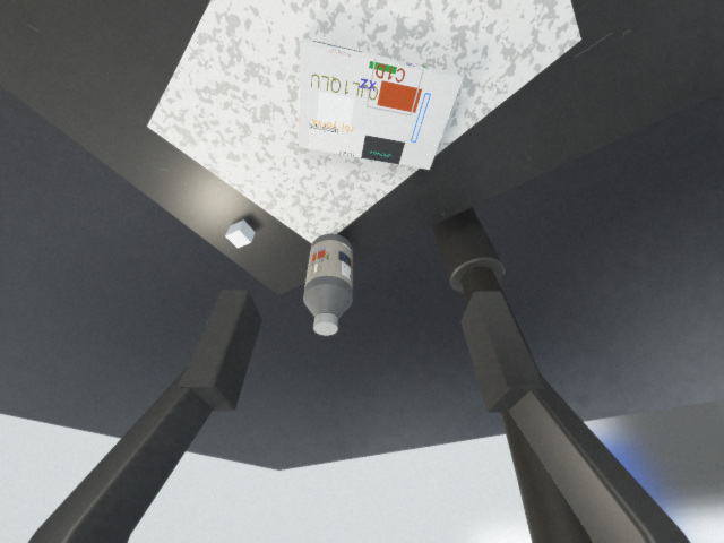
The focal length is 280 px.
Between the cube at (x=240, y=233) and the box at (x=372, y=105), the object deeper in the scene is the cube.
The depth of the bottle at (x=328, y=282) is 35.8 centimeters.
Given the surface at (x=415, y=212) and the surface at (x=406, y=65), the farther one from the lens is the surface at (x=415, y=212).
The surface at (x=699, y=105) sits 91.0 centimeters from the camera.
